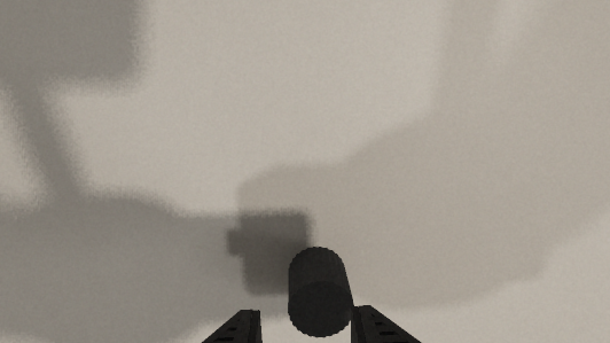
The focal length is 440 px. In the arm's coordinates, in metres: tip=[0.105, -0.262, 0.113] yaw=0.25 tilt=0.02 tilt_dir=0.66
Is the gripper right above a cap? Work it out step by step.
Cap: at (319, 293)
Going straight down, the gripper lands at: (304, 291)
Error right in the picture ≈ 0.005 m
Error up in the picture ≈ -0.001 m
Picture right, in the arm's axes = (cos(yaw), sin(yaw)) = (cos(0.25), sin(0.25)) = (0.969, 0.247)
Picture up, in the arm's axes = (-sin(yaw), cos(yaw)) = (-0.247, 0.969)
Move = error right × picture right + error up × picture up = 0.005 × (0.969, 0.247) + (-0.001) × (-0.247, 0.969) = (0.005, 0.000) m
Target = tip + move = (0.105, -0.262) + (0.005, 0.000) = (0.110, -0.262) m
Distance to move = √(0.005² + 0.000²) = 0.005 m
Lined up (within 0.02 m)? 0.005 < 0.02, so yes
